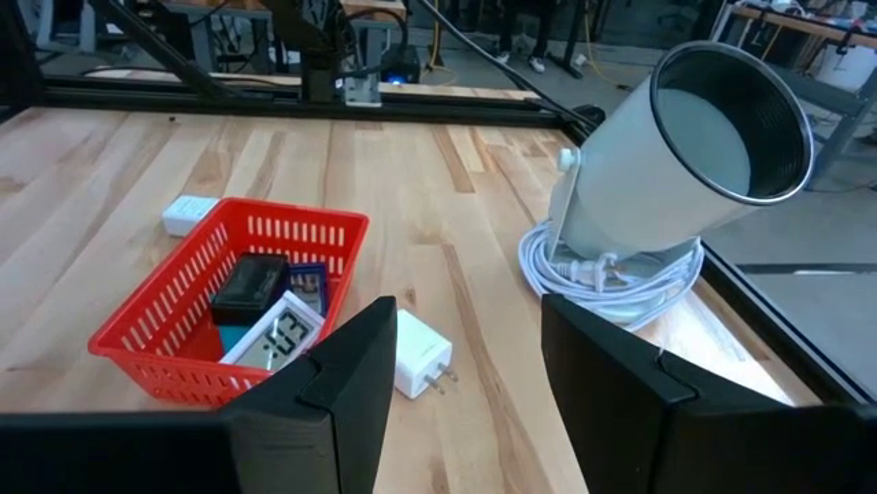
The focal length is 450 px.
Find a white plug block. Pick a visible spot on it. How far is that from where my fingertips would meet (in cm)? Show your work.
Where the fingertips would meet: pixel (479, 319), depth ≈ 10.9 cm
White plug block: pixel (189, 207), depth ≈ 38.4 cm
Forward = object depth − fingertip depth = 38.4 − 10.9 = 27.5 cm
Right of the fingertips ≈ -22.4 cm
Down from the fingertips ≈ -4.8 cm
Straight-line distance = √(forward² + right² + down²) = √(27.5² + (-22.4)² + (-4.8)²) = 35.8 cm
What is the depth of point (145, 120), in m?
0.572
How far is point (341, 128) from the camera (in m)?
0.616
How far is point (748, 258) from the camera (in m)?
2.063
